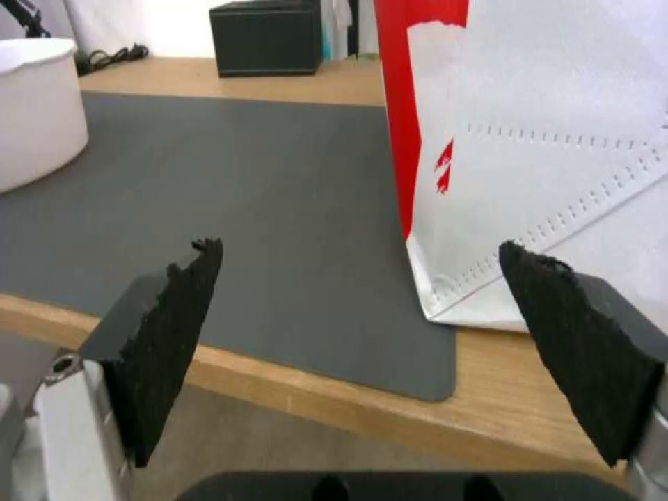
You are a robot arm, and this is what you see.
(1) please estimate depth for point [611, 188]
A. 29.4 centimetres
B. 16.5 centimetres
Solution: B
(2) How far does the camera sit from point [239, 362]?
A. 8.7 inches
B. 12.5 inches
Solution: A
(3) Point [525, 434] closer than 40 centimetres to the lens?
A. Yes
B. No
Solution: A
